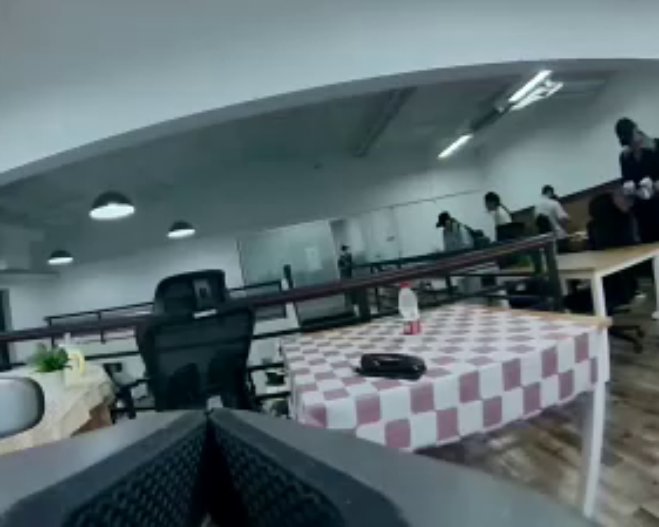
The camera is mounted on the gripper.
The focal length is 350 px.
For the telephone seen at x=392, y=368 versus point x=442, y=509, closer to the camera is point x=442, y=509.
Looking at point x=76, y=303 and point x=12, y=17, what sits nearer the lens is point x=12, y=17.
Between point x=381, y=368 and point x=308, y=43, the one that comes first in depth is point x=381, y=368.
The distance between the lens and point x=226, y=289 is 142cm.
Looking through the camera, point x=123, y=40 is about 182cm away.
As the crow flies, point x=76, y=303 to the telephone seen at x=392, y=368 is 612cm.
